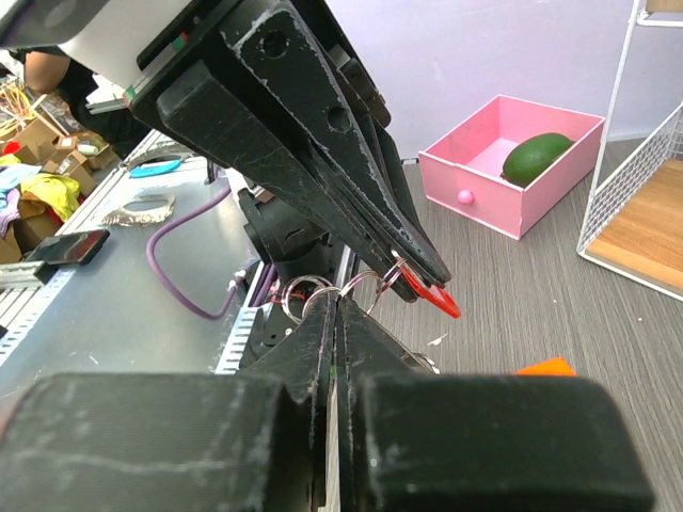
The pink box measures 182 mm across.
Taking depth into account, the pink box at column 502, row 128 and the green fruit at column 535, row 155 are 138 mm apart.
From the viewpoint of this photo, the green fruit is 486 mm away.
